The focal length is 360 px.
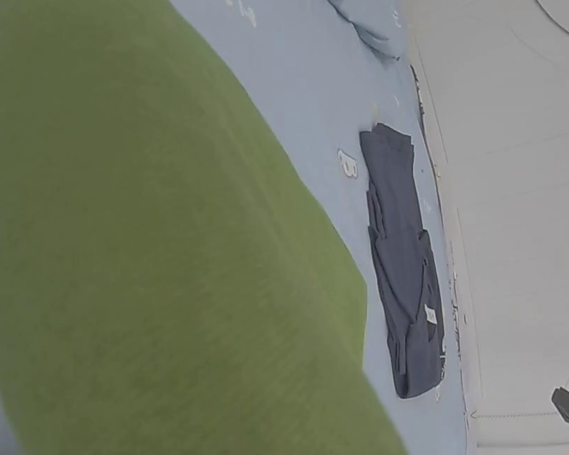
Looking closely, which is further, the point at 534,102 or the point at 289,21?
the point at 534,102

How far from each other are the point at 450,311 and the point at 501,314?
0.439 feet

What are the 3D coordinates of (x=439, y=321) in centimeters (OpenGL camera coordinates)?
(27.9, -16.3, -60.5)

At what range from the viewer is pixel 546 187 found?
0.781 m

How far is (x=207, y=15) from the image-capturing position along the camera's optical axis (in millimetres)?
303

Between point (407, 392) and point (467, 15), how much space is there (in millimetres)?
1147

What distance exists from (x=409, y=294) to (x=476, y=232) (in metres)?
0.464

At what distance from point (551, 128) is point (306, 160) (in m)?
0.800

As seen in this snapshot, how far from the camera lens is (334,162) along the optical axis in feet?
1.454

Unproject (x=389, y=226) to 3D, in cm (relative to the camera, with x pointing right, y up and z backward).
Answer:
(15.5, 0.4, -52.9)

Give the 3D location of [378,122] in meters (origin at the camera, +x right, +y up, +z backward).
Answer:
(0.156, 0.179, -0.599)

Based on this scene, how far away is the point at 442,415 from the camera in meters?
0.590

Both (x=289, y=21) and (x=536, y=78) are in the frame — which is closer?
(x=289, y=21)

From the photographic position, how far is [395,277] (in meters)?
0.501

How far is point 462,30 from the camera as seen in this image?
39.92 inches

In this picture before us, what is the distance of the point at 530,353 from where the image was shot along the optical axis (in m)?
0.714

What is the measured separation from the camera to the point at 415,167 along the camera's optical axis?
80.1 centimetres

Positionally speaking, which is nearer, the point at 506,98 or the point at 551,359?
the point at 551,359

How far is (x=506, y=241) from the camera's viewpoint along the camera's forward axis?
81.5 cm

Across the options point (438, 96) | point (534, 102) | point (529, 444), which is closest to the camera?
point (529, 444)

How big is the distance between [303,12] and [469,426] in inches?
35.90

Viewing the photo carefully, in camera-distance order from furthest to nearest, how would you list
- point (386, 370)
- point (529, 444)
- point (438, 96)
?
point (438, 96), point (529, 444), point (386, 370)

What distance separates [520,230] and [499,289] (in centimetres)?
15.5
